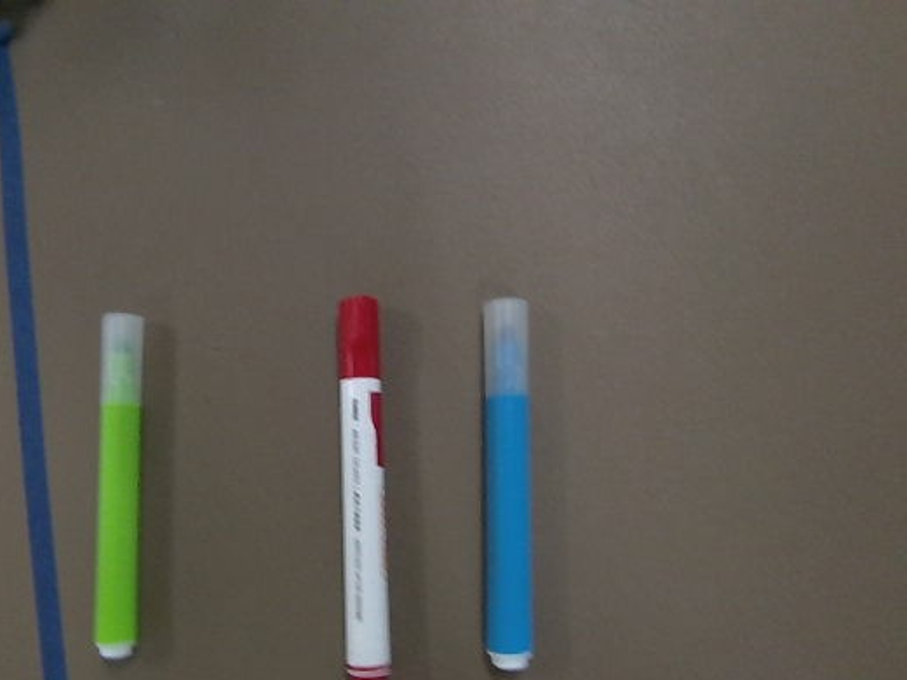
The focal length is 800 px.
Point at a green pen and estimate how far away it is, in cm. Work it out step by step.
Pixel: (124, 329)
Edges: (115, 658), (122, 314)
Size in the image = sqrt((122 - 115)^2 + (658 - 314)^2) = 344 px
Physical size: about 13.1 cm
Depth = focal length * physical size / size in the image = 800 * 13.1 / 344 = 30.5 cm
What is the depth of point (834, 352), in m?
0.282
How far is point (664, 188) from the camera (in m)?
0.295
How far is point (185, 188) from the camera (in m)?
0.322
